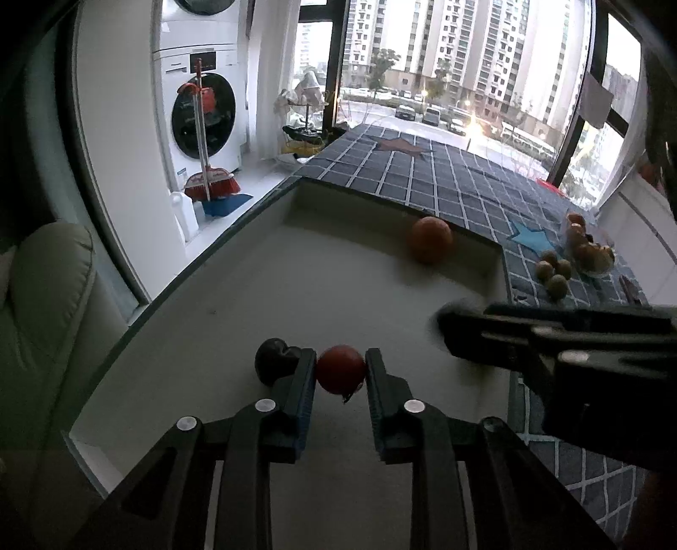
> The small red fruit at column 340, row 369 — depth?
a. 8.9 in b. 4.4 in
b.
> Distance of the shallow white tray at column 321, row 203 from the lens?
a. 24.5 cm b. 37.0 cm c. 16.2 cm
a.
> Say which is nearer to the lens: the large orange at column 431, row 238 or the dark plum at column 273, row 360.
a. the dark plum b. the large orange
a.
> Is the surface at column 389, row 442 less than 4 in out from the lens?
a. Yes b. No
a.
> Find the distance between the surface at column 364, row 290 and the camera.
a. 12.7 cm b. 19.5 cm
b.
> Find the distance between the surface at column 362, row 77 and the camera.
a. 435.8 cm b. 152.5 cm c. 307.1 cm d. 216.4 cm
b.
